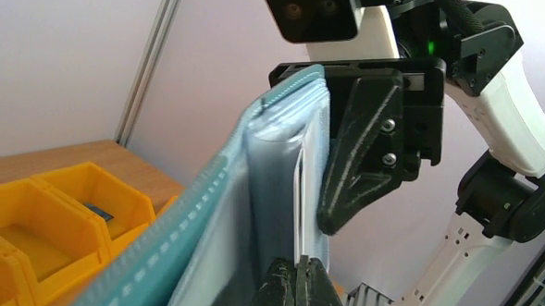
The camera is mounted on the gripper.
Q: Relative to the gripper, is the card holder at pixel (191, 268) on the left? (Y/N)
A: Y
